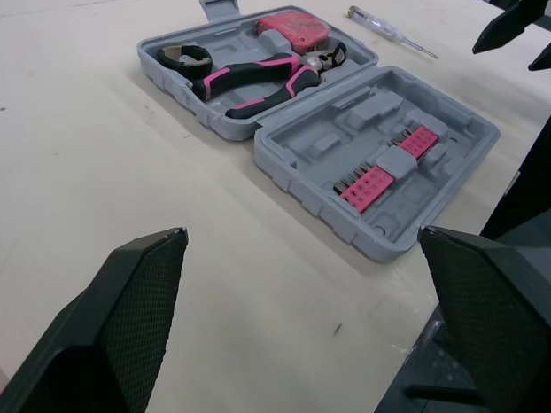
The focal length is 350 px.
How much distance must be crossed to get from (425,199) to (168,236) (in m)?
0.193

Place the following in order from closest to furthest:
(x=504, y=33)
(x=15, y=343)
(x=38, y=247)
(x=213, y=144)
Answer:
(x=15, y=343) < (x=38, y=247) < (x=213, y=144) < (x=504, y=33)

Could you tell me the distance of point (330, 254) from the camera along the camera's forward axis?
19.8cm

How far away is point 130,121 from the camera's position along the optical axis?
0.784 ft

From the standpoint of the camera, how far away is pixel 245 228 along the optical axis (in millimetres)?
198

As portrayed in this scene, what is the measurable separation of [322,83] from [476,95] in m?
0.201

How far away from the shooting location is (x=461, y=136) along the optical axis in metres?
0.295

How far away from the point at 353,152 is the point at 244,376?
16.5cm

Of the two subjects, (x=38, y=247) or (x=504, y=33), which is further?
(x=504, y=33)

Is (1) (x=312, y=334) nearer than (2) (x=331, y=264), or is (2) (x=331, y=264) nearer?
(1) (x=312, y=334)

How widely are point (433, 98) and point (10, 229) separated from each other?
33.1 cm

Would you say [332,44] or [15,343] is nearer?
[15,343]

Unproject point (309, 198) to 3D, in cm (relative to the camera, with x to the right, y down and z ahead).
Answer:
(2.0, -0.5, 20.4)

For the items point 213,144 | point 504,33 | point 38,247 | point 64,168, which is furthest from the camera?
point 504,33

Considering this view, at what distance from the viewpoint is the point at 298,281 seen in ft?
0.603

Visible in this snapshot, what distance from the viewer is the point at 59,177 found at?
20.1cm

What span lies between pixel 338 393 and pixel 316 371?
0.013m

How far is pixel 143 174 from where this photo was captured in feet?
0.692

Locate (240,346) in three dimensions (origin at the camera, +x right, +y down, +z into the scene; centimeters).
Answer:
(-1.6, 6.5, 16.0)

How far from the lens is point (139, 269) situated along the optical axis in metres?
0.070

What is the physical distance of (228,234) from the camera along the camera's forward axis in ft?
0.635

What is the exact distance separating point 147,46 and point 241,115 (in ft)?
0.333

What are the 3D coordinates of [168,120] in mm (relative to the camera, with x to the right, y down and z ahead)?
(-76, -61, 246)
